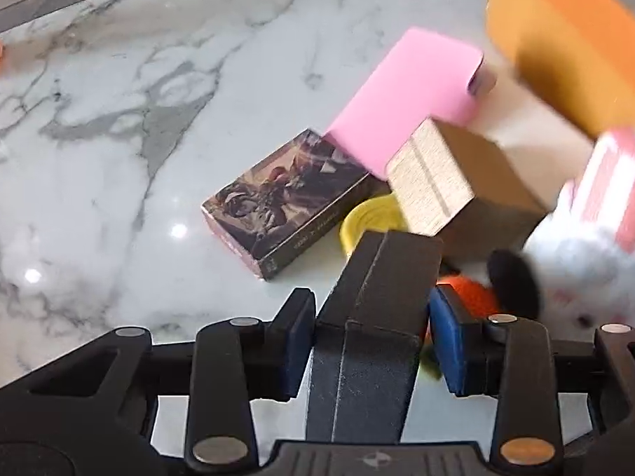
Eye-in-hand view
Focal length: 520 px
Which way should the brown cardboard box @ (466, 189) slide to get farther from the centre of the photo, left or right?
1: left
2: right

2: right

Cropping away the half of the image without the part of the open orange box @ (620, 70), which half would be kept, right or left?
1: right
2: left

1: right

